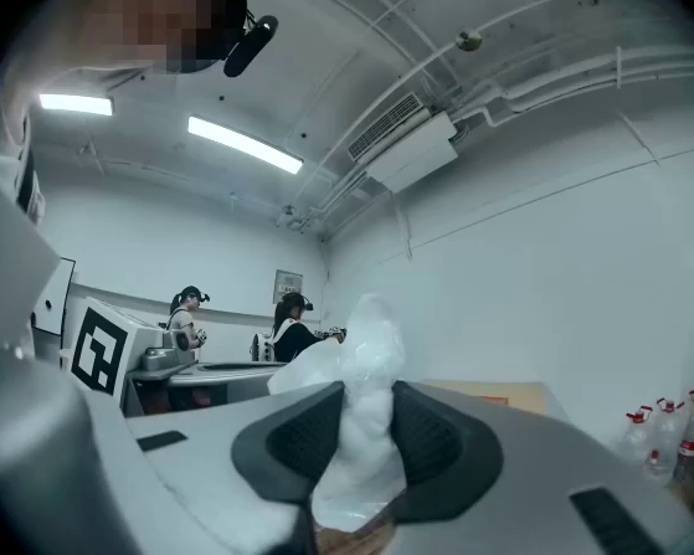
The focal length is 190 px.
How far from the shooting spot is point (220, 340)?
2376mm

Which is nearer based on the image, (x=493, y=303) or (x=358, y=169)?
(x=493, y=303)

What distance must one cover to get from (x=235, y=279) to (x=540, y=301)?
11.627 feet

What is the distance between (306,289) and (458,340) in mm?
2513

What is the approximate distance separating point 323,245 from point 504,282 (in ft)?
10.119

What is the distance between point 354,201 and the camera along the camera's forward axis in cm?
294.0

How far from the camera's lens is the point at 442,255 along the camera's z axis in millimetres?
1767

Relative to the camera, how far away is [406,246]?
214.9 centimetres

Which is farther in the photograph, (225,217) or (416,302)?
(225,217)

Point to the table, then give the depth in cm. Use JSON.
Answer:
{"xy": [519, 396], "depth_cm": 70.7}

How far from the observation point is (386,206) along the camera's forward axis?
8.573ft

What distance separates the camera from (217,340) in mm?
2354

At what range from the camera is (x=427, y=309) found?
1.777 m

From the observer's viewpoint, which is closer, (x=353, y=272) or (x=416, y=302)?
(x=416, y=302)

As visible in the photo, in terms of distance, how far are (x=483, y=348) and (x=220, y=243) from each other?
11.621ft

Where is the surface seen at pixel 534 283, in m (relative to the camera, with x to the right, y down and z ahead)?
(1.434, 0.031, 1.040)

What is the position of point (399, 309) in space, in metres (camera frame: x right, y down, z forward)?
(0.596, 0.371, 2.071)

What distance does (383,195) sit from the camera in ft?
8.251
